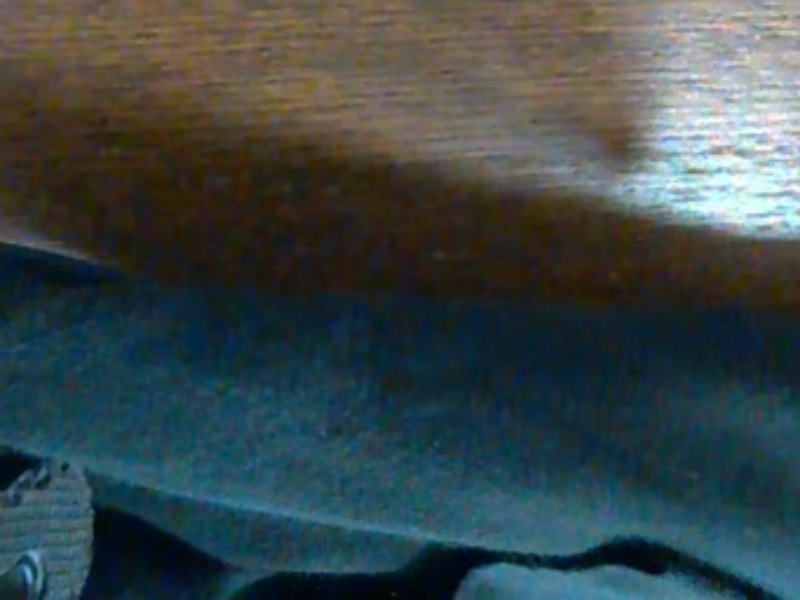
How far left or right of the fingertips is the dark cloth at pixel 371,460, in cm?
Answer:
1.2 left
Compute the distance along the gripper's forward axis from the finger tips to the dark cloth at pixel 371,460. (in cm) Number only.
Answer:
0.8
